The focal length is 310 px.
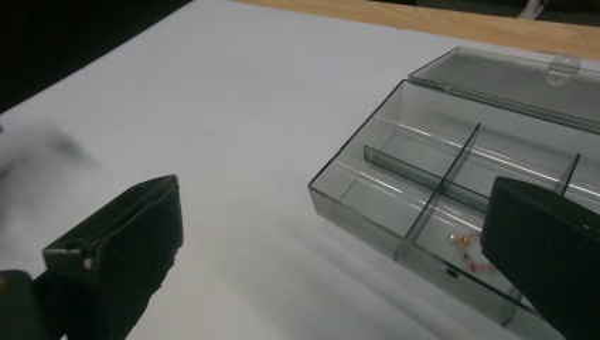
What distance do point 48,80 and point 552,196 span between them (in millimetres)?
648

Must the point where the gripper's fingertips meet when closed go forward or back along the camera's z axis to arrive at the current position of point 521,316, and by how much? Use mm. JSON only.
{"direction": "forward", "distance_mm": 23}

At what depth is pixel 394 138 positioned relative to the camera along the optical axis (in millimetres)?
260

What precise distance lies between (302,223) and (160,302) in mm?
112

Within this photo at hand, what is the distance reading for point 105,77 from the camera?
0.45 meters

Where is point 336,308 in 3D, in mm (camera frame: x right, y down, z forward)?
(22, 84, 186)

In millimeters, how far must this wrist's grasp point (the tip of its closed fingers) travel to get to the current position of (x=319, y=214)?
112

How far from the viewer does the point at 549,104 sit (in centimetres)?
25.1

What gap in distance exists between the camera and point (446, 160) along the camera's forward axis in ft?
0.77

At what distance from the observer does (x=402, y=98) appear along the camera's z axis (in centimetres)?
24.9

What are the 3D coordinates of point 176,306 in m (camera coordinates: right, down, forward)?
(-0.083, 0.093, 0.207)

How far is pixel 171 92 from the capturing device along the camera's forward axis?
15.04 inches

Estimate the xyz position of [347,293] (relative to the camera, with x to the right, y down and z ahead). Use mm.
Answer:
(30, 77, 190)

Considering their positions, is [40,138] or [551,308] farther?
[40,138]

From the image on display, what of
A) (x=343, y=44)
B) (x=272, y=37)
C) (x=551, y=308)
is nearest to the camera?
(x=551, y=308)

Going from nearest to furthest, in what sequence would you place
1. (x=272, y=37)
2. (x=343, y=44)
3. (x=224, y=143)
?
(x=224, y=143) → (x=343, y=44) → (x=272, y=37)

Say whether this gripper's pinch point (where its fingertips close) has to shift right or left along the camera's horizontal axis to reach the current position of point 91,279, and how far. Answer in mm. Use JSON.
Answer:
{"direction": "left", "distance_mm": 46}

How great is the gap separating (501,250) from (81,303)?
0.10 meters

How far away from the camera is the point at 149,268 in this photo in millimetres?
69

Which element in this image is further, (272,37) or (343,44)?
(272,37)

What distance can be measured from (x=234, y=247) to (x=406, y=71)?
0.792 feet

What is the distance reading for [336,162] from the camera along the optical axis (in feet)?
0.67

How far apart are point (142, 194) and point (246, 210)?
17.5 cm

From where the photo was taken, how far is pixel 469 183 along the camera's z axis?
21.9 cm

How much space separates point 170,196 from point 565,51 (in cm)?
39.7

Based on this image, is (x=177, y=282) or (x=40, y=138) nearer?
(x=177, y=282)

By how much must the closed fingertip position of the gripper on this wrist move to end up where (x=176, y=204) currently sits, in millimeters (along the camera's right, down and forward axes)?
(-41, 3, -31)
